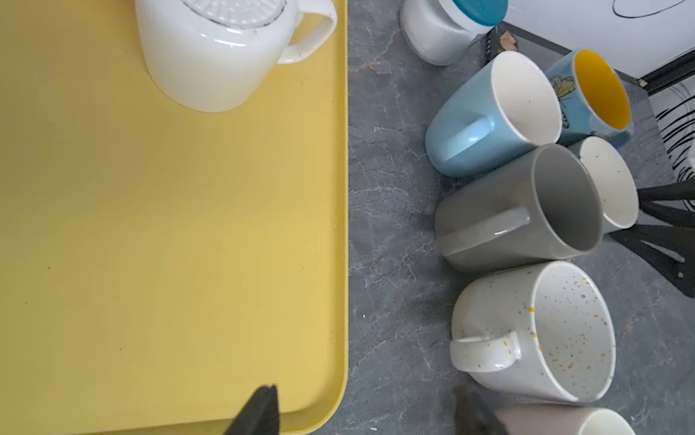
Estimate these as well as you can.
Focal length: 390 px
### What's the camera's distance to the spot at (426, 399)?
I'd say 317 mm.

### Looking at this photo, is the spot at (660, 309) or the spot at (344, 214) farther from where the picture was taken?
the spot at (660, 309)

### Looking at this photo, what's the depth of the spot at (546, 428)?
Approximately 258 mm.

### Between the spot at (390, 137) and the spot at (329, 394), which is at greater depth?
The spot at (390, 137) sits farther back.

